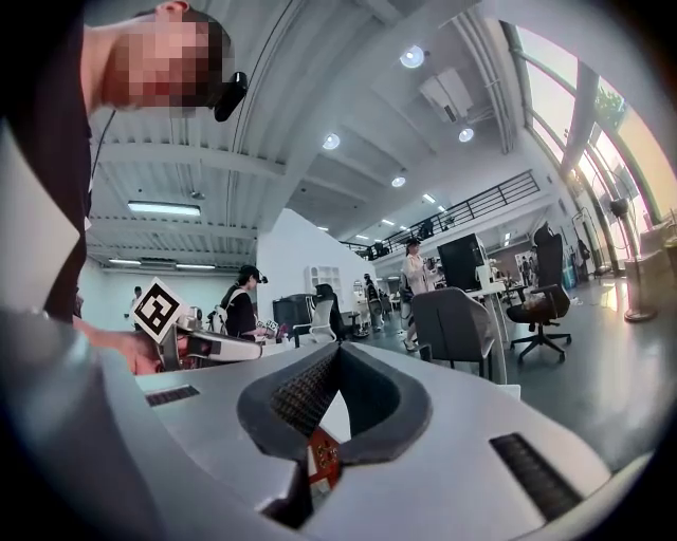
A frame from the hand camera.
the spot at pixel 264,200 depth value:
8.2 feet
sensor-to-chair @ 454,323 distance:
2.3 feet
sensor-to-spot at pixel 246,155 distance:
5.1 feet
est. distance the chair @ 454,323 to the spot at pixel 246,155:
8.3 feet
the spot at pixel 398,182 depth estimate:
18.2 feet
Distance (the spot at pixel 398,182, the spot at pixel 212,204):
19.6 feet
nearest to cam (the spot at pixel 456,271|the spot at pixel 212,204):
the spot at pixel 456,271
the spot at pixel 455,330 observed depth:
2.3 feet
